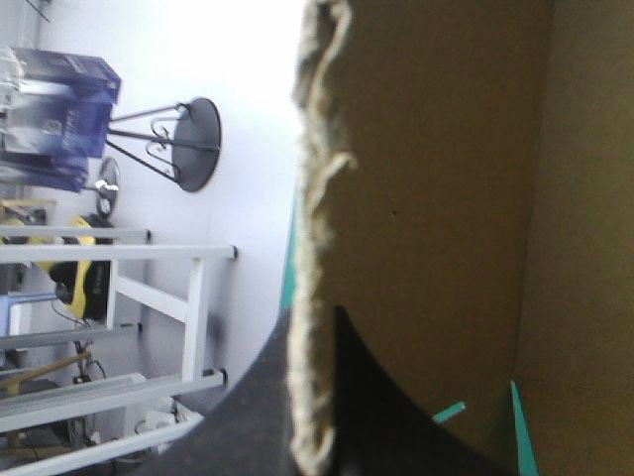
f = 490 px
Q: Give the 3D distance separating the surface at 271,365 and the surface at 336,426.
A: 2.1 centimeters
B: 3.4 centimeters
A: A
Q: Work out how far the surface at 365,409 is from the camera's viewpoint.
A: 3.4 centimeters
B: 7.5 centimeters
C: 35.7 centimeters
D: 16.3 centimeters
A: B
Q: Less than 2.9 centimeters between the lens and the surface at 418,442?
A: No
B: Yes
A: A
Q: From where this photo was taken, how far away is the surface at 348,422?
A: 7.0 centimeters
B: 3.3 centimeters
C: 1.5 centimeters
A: A
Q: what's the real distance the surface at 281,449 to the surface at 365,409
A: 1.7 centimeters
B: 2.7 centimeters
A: A
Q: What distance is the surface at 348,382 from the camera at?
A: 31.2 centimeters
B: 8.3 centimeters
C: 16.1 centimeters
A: B
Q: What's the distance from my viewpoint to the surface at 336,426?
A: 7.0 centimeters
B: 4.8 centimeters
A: A
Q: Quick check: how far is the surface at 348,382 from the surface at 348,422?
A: 1.2 centimeters
